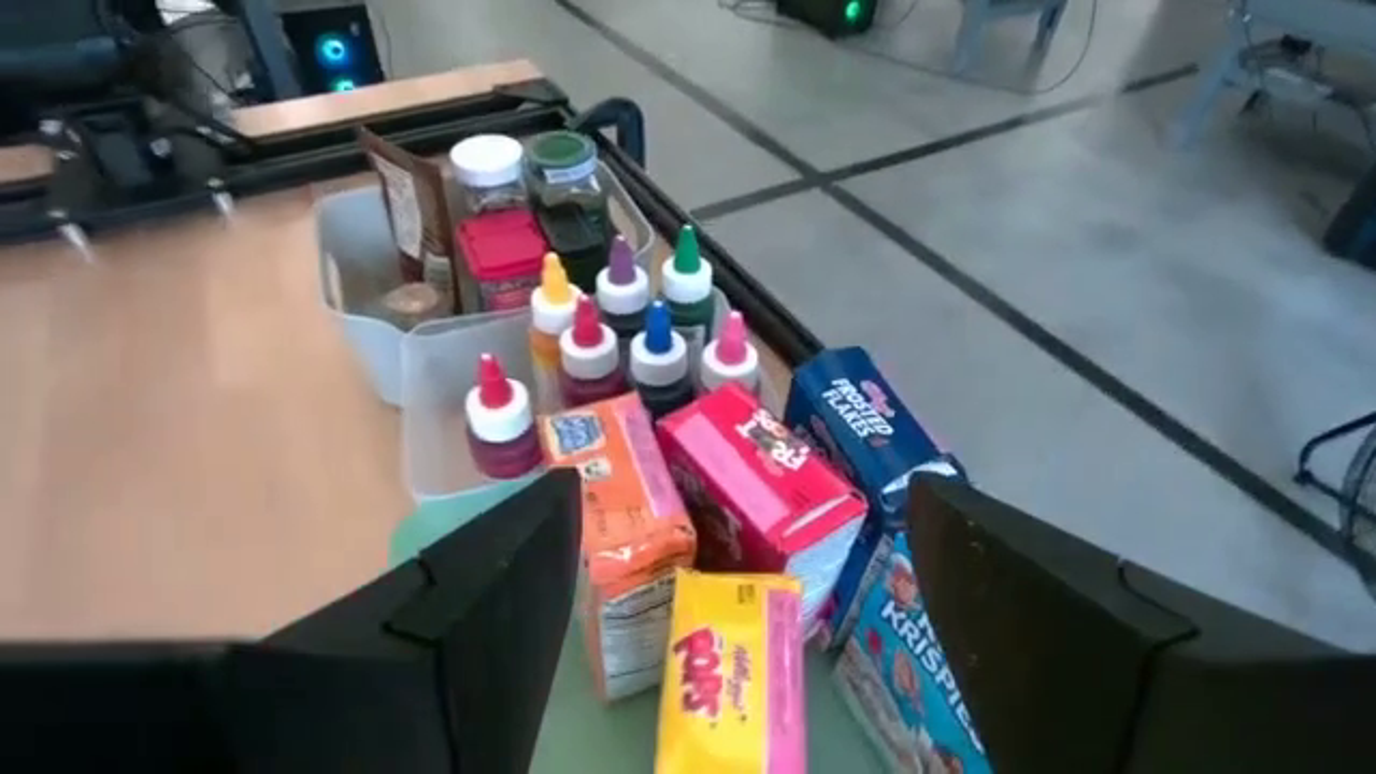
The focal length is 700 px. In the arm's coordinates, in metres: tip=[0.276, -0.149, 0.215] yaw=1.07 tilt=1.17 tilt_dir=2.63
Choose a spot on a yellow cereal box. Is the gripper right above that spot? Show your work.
Yellow cereal box: pixel (734, 719)
Where the gripper would land: (718, 751)
Offset right in the image ≈ 0.005 m
Offset up in the image ≈ 0.008 m
Image right, in the arm's axes = (cos(yaw), sin(yaw)) = (cos(1.07), sin(1.07)) = (0.480, 0.877)
Image up, in the arm's axes = (-sin(yaw), cos(yaw)) = (-0.877, 0.480)
Move = offset right · image right + offset up · image up = 0.005 · (0.480, 0.877) + 0.008 · (-0.877, 0.480) = (-0.005, 0.008) m
New position = tip + move = (0.276, -0.149) + (-0.005, 0.008) = (0.271, -0.141) m
Distance to move = √((-0.005)² + 0.008²) = 0.009 m
Lined up (within 0.02 m)? 0.009 < 0.02, so yes
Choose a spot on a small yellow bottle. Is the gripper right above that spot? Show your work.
Small yellow bottle: pixel (555, 293)
Where the gripper would land: (718, 751)
Offset right in the image ≈ -0.075 m
Offset up in the image ≈ 0.222 m
Image right, in the arm's axes = (cos(yaw), sin(yaw)) = (cos(1.07), sin(1.07)) = (0.480, 0.877)
Image up, in the arm's axes = (-sin(yaw), cos(yaw)) = (-0.877, 0.480)
Move = offset right · image right + offset up · image up = -0.075 · (0.480, 0.877) + 0.222 · (-0.877, 0.480) = (-0.231, 0.041) m
New position = tip + move = (0.276, -0.149) + (-0.231, 0.041) = (0.045, -0.108) m
Distance to move = √((-0.231)² + 0.041²) = 0.235 m
Lined up (within 0.02 m)? 0.235 ≥ 0.02, so no
